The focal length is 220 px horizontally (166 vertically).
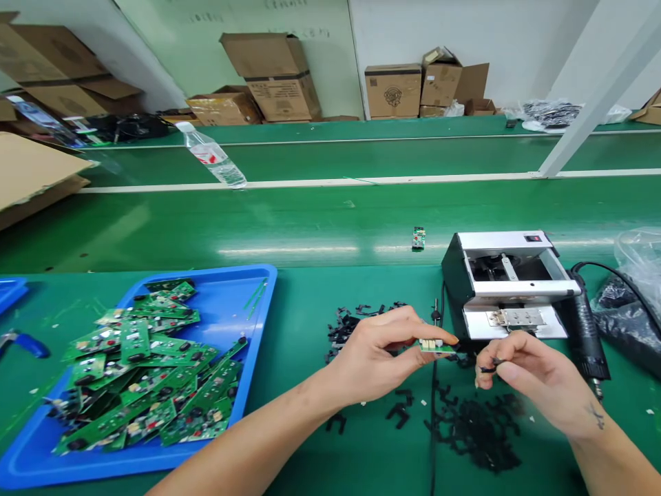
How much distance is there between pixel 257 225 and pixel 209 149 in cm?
30.7

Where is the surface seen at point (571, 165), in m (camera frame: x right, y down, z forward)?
(1.197, -0.562, 0.812)

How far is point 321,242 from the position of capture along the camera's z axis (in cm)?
54.6

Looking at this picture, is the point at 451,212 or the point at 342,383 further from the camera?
the point at 451,212

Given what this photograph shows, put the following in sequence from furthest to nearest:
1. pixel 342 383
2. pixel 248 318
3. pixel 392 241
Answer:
pixel 392 241, pixel 248 318, pixel 342 383

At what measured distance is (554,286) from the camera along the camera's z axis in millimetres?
195

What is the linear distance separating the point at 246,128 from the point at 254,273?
1255 millimetres

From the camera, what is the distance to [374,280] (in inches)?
16.77

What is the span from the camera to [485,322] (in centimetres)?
24.8

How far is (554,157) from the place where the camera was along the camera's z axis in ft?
1.541

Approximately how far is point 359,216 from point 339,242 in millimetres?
122

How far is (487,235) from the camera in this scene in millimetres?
261

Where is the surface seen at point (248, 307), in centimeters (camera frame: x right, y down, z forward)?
(-14.3, 14.6, 45.6)

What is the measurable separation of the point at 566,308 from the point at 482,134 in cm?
107.3

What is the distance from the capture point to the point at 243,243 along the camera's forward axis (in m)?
0.613

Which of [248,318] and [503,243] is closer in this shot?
[503,243]

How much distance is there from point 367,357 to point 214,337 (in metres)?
0.338

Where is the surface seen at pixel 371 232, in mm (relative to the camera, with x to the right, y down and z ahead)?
(100, -51, 529)

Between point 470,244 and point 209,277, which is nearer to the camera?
point 470,244

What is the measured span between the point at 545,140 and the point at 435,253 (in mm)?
1007

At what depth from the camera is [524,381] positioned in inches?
6.09

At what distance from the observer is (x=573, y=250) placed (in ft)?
1.164

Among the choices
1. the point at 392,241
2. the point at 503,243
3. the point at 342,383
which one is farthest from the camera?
the point at 392,241
